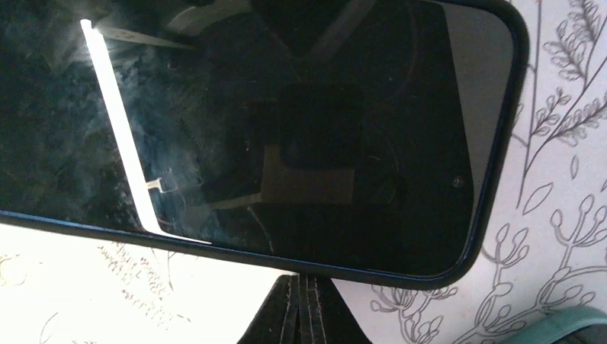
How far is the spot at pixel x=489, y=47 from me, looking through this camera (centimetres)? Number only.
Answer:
8.7
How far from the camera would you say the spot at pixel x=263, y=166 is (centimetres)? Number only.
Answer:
9.1
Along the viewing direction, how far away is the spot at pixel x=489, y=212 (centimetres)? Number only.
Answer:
9.4
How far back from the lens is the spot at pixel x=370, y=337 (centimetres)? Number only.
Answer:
10.3
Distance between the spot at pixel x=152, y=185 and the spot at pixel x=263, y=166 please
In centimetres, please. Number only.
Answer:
3.2
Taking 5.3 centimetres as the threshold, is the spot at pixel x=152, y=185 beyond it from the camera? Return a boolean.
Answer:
true
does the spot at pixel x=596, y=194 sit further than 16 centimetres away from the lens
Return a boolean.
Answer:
false
